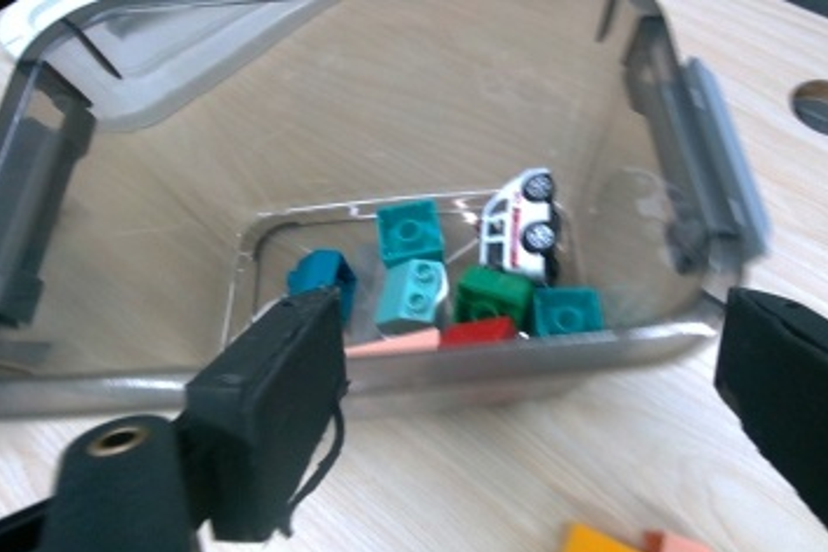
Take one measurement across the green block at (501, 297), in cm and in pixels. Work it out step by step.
Physical size: about 3.7 cm
Edge pixels: (454, 291), (531, 302)
Size in the image = sqrt((531 - 454)^2 + (302 - 291)^2) = 78 px
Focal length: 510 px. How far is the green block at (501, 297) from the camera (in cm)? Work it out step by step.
Distance from the camera = focal length * physical size / size in the image = 510 * 3.7 / 78 = 24.2 cm
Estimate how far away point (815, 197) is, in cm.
30.7
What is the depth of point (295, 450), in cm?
7.6
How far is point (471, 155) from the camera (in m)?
0.321
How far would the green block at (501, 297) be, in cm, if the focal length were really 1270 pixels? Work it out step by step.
Distance from the camera = focal length * physical size / size in the image = 1270 * 3.7 / 78 = 60.2 cm
